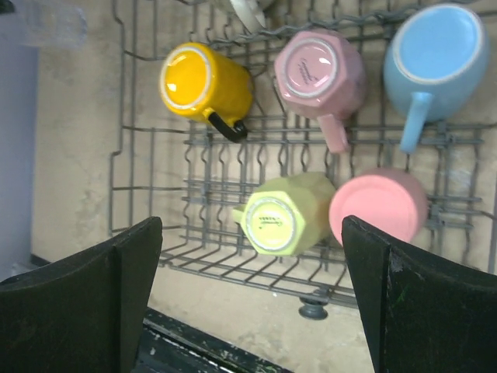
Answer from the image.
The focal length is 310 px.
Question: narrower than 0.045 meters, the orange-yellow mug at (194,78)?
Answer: no

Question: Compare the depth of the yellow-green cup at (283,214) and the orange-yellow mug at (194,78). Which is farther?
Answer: the orange-yellow mug

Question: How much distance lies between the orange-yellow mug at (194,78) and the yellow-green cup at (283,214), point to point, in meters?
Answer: 0.185 meters

